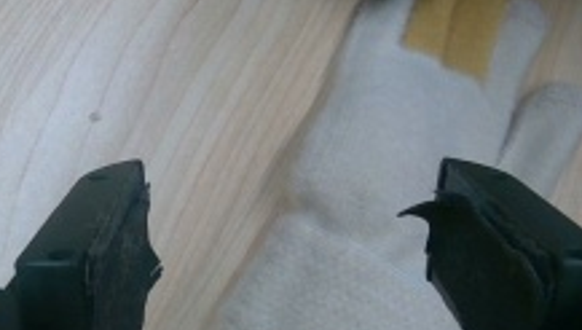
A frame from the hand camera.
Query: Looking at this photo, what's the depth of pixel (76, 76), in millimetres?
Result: The depth is 217 millimetres.
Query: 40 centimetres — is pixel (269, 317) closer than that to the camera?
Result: yes
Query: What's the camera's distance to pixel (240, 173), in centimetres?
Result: Its depth is about 21.3 centimetres.
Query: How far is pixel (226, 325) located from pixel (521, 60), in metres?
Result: approx 0.164 metres
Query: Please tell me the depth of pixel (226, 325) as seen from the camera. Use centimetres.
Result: Close to 17.7 centimetres.
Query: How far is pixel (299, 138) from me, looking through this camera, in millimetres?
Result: 224 millimetres.
